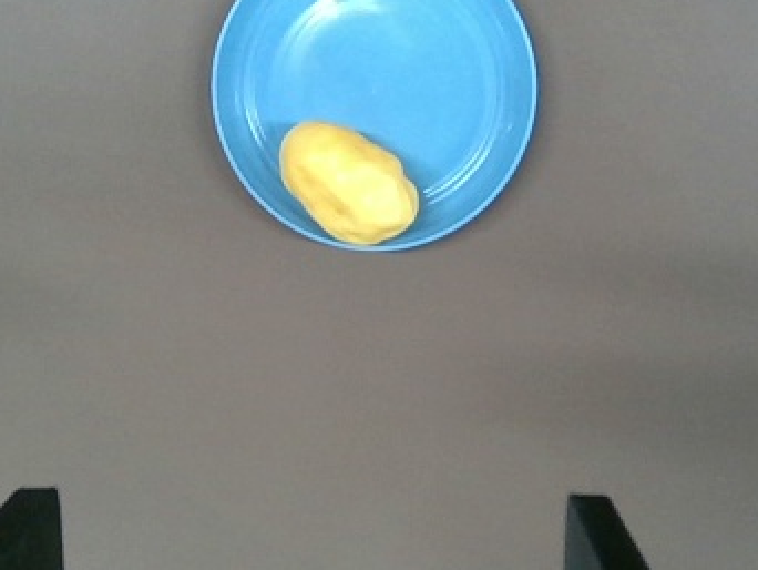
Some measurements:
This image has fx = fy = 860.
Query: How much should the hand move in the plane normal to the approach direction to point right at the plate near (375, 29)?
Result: Right by 1.3cm; up by 12.2cm
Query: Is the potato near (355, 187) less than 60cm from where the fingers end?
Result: Yep
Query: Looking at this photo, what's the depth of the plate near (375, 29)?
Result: 53.4cm
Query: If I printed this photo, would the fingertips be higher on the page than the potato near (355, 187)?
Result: Nope
